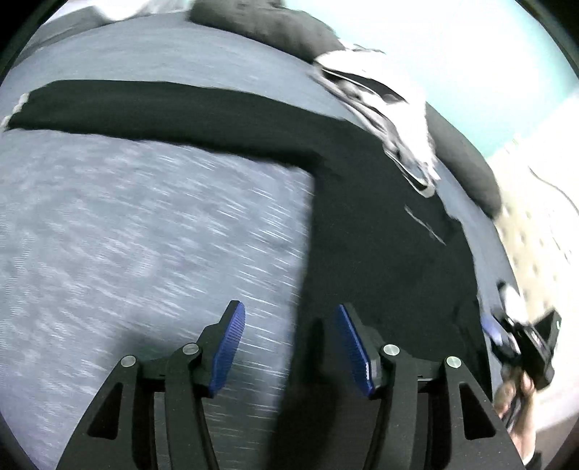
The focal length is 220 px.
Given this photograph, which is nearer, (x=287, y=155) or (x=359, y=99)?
(x=287, y=155)

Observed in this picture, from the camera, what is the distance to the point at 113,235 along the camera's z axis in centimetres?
10.5

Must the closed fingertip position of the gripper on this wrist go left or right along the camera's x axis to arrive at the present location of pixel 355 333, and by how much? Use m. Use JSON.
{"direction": "right", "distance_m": 0.028}

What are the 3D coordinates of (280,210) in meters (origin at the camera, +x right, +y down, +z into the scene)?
(-0.008, -0.032, 0.186)

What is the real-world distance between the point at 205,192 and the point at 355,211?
0.478 feet

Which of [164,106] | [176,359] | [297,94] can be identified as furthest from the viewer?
[297,94]

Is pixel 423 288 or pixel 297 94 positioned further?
pixel 297 94

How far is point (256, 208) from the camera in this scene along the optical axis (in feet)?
0.573

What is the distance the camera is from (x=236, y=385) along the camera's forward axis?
0.350ft

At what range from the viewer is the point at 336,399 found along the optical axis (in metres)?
0.121

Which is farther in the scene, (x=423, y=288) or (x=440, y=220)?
(x=440, y=220)

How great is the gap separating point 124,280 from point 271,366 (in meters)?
0.101

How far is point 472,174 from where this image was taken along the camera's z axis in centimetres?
75.1

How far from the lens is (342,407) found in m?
0.119

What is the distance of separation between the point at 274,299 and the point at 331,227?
85mm

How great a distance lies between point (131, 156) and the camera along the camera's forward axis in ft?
0.429

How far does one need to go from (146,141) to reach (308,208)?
159 millimetres

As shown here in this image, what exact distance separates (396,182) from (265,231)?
269 mm

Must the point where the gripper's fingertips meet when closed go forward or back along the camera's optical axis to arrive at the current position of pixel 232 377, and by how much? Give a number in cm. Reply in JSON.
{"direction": "back", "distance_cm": 2.3}

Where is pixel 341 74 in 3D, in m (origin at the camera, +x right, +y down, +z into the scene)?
(0.131, -0.445, 0.436)

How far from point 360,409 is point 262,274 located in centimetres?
12.1

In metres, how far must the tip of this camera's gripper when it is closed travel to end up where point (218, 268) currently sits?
0.051

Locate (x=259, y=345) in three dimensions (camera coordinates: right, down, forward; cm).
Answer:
(-1.9, 5.9, 12.7)

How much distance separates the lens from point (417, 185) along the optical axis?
0.407 m

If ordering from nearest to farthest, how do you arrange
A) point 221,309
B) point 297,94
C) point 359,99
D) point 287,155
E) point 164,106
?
point 221,309 → point 164,106 → point 287,155 → point 297,94 → point 359,99

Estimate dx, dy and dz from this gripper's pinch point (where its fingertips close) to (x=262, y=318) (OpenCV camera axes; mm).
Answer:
(-18, 10, 6)

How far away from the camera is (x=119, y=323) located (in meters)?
0.088
